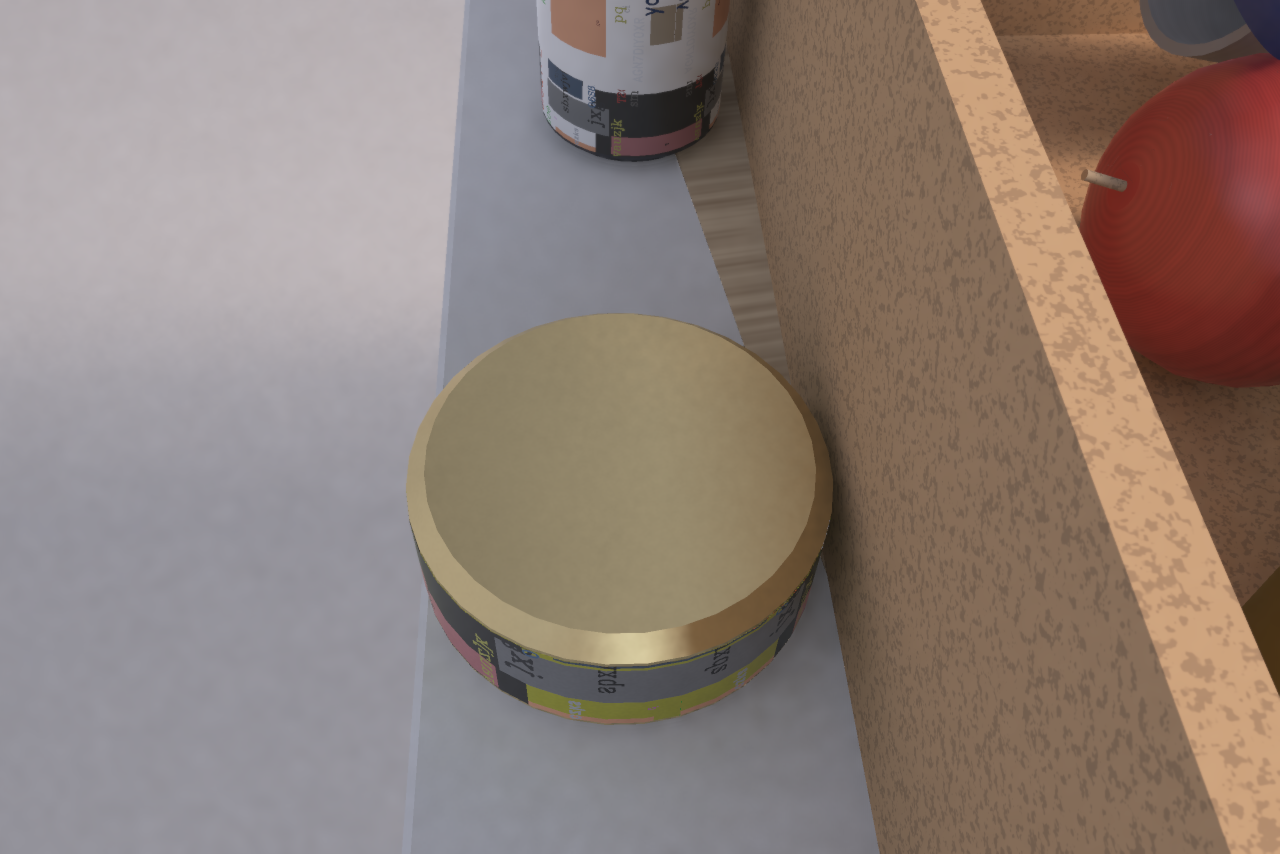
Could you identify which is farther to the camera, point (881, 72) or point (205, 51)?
point (205, 51)

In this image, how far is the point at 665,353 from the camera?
9.58 inches

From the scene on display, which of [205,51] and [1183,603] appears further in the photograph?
[205,51]

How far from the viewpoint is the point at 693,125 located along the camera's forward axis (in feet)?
1.071

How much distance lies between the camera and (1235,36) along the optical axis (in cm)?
27.7

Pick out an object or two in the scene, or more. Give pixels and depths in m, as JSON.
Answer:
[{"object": "can", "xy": [619, 515], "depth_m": 0.218}]

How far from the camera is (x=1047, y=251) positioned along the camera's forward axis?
142mm

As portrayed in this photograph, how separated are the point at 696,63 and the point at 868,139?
0.386 feet

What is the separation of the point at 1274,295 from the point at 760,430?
0.357ft

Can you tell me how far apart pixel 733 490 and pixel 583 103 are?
14.2cm

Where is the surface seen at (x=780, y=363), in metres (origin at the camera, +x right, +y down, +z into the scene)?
(0.035, -0.016, 0.288)

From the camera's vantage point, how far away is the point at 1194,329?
24.8 cm

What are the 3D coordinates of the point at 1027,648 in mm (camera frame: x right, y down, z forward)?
(47, 27, 141)

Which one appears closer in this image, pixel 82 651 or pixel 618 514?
pixel 618 514

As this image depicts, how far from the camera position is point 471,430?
230mm

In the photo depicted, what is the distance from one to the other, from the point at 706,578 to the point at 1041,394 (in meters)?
0.090

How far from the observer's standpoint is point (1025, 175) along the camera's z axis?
15.1 centimetres

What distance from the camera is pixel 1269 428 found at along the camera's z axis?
10.86 inches
